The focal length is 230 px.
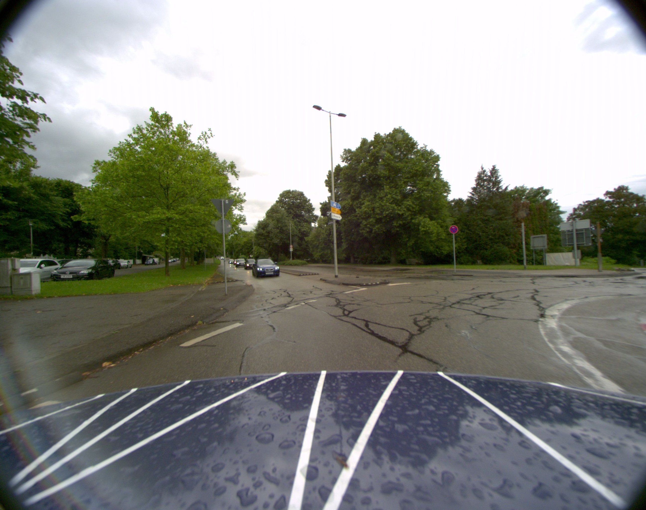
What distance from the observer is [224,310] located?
263 inches

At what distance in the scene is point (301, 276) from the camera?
58.0ft

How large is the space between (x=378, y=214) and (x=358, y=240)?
177 inches

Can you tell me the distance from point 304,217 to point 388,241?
3316 centimetres

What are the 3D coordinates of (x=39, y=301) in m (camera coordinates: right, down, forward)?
(-10.81, 1.67, 8.62)

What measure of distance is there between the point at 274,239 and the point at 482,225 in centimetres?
3705

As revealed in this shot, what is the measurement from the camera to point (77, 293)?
9.66m

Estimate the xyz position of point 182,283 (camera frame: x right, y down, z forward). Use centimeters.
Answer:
(-933, 167, 1489)

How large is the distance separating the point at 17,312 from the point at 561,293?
18102 mm

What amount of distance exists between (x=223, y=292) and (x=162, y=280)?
333 inches

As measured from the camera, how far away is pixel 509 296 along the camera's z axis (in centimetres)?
784

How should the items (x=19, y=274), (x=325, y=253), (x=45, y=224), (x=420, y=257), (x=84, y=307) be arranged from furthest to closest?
(x=325, y=253) > (x=420, y=257) > (x=45, y=224) > (x=19, y=274) > (x=84, y=307)

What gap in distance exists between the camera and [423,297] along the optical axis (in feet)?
26.3

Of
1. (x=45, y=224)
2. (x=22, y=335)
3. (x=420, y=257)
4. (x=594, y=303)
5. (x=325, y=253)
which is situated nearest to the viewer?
(x=22, y=335)

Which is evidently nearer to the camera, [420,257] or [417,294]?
[417,294]

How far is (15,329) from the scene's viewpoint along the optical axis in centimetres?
532

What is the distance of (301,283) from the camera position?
13779 mm

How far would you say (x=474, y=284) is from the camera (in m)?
11.0

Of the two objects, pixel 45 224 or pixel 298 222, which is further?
pixel 298 222

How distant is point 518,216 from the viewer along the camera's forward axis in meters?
29.1

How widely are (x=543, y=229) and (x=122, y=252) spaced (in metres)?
80.2

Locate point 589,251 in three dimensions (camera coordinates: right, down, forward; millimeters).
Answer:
(58510, -1409, 50061)
